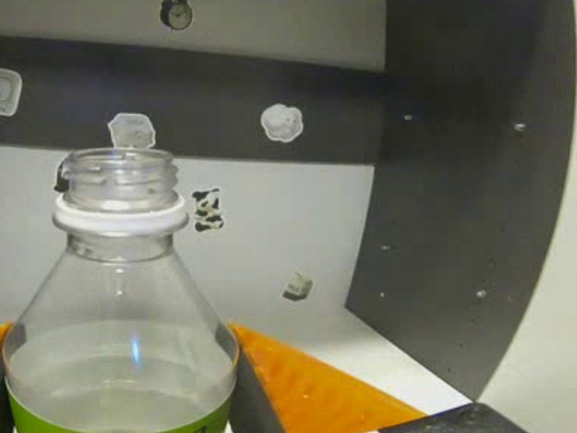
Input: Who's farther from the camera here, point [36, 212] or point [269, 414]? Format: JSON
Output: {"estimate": "point [36, 212]"}
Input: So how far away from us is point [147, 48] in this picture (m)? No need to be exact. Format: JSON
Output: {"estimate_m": 0.40}
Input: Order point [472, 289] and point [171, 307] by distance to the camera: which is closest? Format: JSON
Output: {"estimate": "point [171, 307]"}
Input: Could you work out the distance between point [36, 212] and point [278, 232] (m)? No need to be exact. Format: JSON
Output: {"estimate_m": 0.24}
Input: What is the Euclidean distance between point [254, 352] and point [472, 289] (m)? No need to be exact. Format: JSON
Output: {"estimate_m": 0.31}
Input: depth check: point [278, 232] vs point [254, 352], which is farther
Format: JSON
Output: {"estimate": "point [278, 232]"}
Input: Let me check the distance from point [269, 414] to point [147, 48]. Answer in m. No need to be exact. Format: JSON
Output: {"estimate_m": 0.39}
